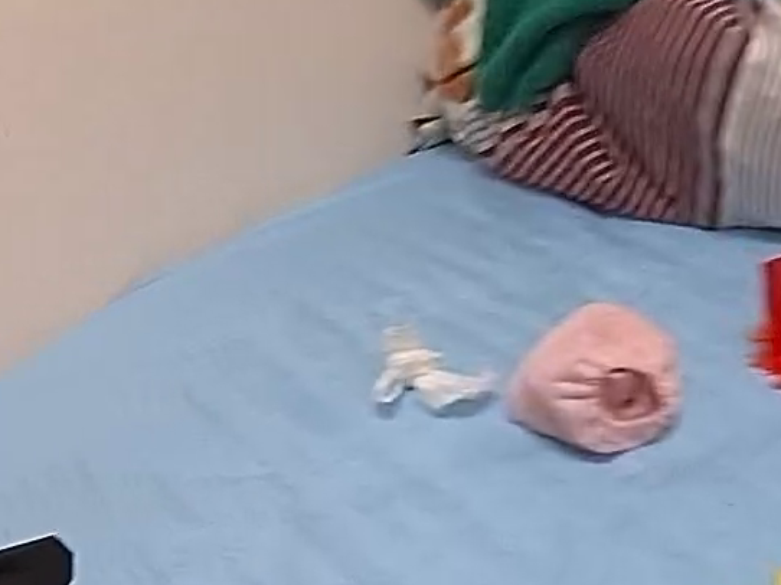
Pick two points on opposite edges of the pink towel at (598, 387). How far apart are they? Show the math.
True span ≈ 9.9 cm
Endpoints: (570, 444), (636, 313)
Span in the image = sqrt((636 - 570)^2 + (444 - 313)^2) = 147 px
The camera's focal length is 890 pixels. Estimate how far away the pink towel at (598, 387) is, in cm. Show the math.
Distance from the camera = focal length * true span / span in the image = 890 * 9.9 / 147 = 59.9 cm
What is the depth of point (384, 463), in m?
0.613
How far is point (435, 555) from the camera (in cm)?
53.8
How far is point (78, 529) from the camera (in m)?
0.599
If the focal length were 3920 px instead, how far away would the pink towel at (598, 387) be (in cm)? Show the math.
Distance from the camera = focal length * true span / span in the image = 3920 * 9.9 / 147 = 264.0 cm
